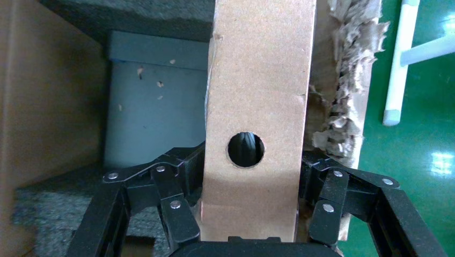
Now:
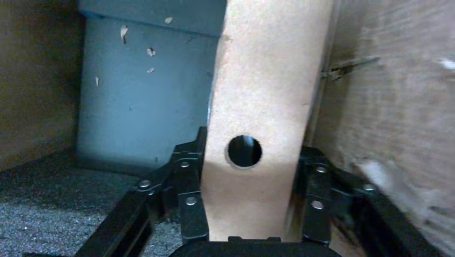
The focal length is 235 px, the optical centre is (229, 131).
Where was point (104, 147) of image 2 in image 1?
[125, 159]
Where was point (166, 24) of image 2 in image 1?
[170, 65]
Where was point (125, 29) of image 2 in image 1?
[140, 69]
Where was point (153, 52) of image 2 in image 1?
[161, 84]
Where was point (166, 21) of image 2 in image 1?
[170, 62]
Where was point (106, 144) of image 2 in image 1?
[126, 157]
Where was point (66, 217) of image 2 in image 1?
hidden
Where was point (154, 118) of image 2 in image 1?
[164, 135]
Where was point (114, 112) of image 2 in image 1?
[132, 131]
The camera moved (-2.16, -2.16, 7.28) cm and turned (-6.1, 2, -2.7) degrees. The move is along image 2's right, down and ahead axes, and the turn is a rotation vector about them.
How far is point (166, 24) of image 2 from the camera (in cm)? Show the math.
Same point in image 1: (170, 65)
Lens distortion: small
Without the rotation = (170, 65) rotated by (6.1, -2, 2.7) degrees = (163, 33)
Parallax in y = 33 - 24 = 9 px, too small to triangulate
Depth by eye ≈ 25.8 cm
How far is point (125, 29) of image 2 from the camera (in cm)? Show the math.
Same point in image 1: (140, 69)
Lens distortion: small
Without the rotation = (140, 69) rotated by (6.1, -2, 2.7) degrees = (131, 36)
Parallax in y = 36 - 29 = 7 px, too small to triangulate
Depth by eye ≈ 26.2 cm
